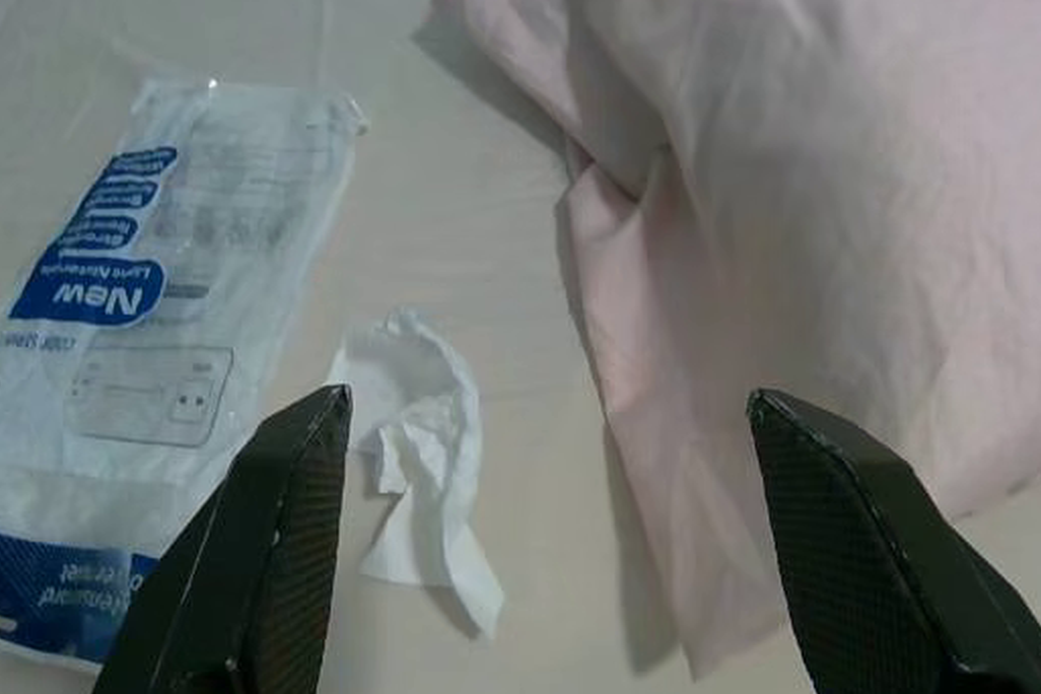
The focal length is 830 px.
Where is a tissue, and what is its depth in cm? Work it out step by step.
Location: (421, 467)
Opposite edges: (392, 316), (439, 594)
Size in pixels = √((439 − 392)² + (594 − 316)²) = 282 px
Actual size ≈ 11.9 cm
Distance from the camera = focal length × actual size ÷ size in pixels = 830 × 11.9 ÷ 282 = 35.0 cm
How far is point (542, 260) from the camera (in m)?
0.42
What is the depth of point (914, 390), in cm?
25.8
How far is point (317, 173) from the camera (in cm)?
46.4
